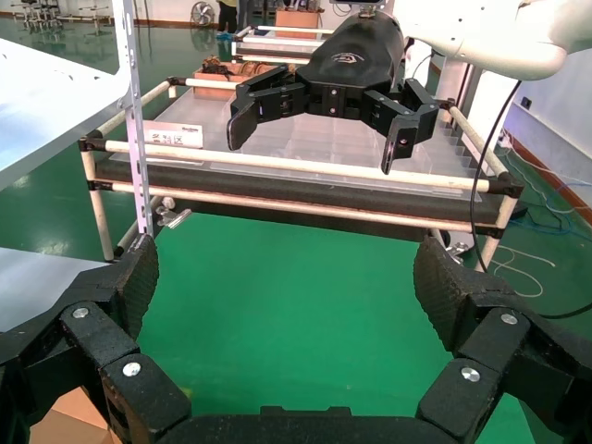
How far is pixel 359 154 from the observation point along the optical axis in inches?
46.52

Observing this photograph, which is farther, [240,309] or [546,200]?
[546,200]

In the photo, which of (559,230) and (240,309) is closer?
(240,309)

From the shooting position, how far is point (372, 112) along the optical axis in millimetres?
303

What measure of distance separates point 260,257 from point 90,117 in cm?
36.5

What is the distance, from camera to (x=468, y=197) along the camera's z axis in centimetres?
105.1

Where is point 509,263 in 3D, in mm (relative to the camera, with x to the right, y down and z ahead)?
(1112, 217, 2184)

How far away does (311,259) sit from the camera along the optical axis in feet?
2.461

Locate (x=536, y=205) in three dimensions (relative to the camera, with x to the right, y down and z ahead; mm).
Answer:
(1573, -105, 2747)

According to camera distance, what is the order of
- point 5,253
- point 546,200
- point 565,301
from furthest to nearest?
point 546,200 → point 565,301 → point 5,253

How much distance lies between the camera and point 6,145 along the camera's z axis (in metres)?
0.429

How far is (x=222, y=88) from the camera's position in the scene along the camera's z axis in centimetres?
154.5

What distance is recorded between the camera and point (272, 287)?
0.675 meters

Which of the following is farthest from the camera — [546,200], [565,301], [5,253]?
[546,200]

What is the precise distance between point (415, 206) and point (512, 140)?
2.984 m

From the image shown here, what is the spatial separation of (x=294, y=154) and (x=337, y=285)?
540 mm

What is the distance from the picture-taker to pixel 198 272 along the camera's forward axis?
0.683 m

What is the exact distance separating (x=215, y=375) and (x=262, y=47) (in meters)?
2.306

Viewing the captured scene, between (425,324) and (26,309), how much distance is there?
2.441ft

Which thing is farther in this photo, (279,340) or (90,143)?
(90,143)

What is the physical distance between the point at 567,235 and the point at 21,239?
9.969ft

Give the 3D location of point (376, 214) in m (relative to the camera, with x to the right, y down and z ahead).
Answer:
(0.197, -0.019, 1.020)

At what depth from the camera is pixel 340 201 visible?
3.365 feet
